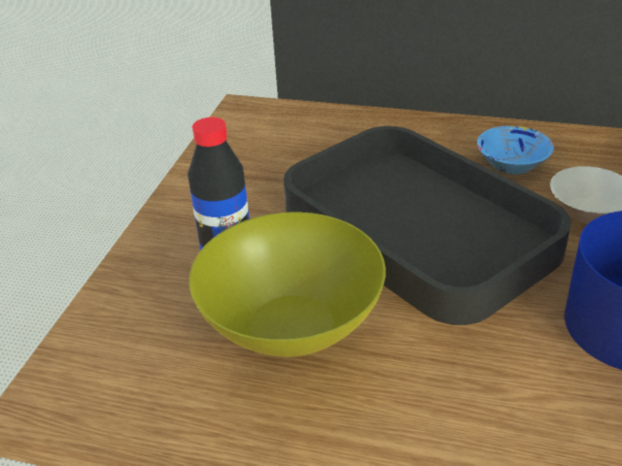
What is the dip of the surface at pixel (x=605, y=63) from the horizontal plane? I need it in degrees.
90 degrees

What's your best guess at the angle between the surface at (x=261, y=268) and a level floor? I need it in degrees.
50 degrees

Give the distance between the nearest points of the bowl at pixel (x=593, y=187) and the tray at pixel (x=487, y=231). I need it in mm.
19 mm

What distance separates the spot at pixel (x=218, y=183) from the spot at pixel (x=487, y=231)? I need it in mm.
289 mm

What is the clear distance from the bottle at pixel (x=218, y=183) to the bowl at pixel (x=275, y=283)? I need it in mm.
8 mm

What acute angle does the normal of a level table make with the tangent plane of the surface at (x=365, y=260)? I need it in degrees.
27 degrees

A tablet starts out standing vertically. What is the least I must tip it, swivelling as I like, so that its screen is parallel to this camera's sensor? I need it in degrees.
38 degrees

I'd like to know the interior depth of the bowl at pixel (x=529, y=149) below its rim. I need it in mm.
24 mm

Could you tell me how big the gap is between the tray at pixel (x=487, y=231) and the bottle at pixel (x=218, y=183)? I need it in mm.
67 mm

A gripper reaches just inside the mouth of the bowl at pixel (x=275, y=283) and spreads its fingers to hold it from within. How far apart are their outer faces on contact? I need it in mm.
165 mm

